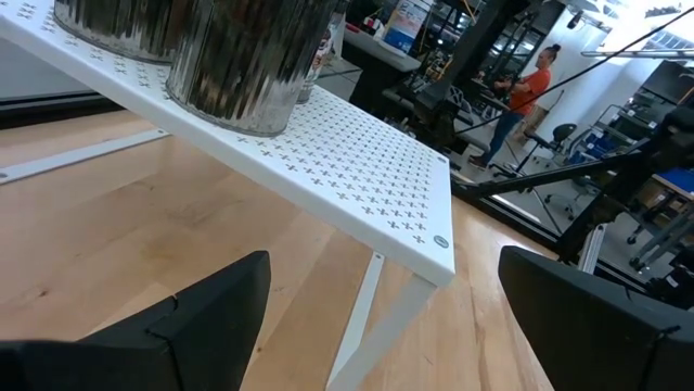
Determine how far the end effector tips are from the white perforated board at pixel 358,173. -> 129 millimeters
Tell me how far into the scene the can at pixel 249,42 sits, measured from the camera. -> 179 millimeters
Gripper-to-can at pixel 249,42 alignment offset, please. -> left: 62 millimeters, then up: 69 millimeters
